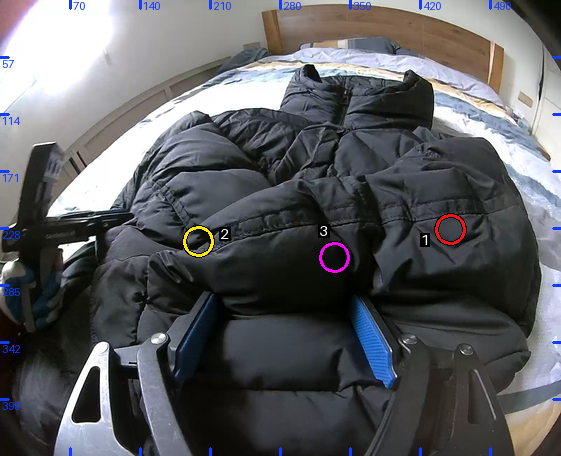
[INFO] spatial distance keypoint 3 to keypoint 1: 6 cm.
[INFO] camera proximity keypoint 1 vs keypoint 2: Keypoint 1.
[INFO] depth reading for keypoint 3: 10 cm.
